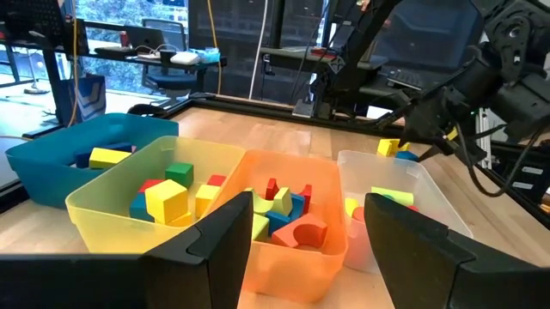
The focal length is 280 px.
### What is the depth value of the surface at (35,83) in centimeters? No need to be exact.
Approximately 349 cm.

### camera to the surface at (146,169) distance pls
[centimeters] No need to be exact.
The surface at (146,169) sits about 37 cm away.

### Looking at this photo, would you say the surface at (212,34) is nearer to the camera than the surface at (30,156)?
no

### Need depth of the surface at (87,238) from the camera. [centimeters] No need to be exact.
It's about 25 cm away.

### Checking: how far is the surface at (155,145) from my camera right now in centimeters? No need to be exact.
Around 38 cm.

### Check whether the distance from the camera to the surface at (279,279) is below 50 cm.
yes

